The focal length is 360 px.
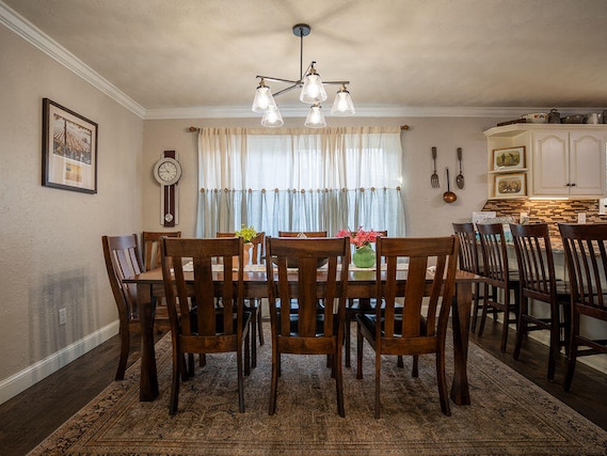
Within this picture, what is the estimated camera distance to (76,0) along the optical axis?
213 centimetres

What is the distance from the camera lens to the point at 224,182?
4210 millimetres

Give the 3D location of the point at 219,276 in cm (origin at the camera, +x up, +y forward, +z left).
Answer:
(-30, 219, 52)

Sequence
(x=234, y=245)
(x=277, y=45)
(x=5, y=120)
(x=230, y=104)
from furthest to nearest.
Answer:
1. (x=230, y=104)
2. (x=277, y=45)
3. (x=5, y=120)
4. (x=234, y=245)

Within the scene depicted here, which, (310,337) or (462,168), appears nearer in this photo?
(310,337)

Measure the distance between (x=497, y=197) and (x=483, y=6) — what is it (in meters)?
2.55

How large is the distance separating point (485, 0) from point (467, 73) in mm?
1138

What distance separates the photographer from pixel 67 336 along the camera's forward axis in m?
2.79

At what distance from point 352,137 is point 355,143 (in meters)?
0.09

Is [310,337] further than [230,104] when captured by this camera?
No

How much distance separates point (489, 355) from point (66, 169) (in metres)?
3.65

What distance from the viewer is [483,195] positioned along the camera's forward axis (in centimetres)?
436

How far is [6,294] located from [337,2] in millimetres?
2755

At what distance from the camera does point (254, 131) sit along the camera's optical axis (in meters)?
4.24

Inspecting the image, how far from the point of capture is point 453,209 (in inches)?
171

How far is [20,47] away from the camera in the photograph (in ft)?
7.68

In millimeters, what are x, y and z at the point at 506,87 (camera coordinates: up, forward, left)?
(1416, 3632, -2034)

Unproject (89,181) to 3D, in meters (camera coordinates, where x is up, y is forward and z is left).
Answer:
(0.41, 3.09, 1.89)

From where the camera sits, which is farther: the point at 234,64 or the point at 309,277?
the point at 234,64

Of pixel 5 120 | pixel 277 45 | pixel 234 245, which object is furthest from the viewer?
pixel 277 45

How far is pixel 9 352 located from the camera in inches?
87.0

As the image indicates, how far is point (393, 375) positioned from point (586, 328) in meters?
1.53

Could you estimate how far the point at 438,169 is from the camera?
433 centimetres
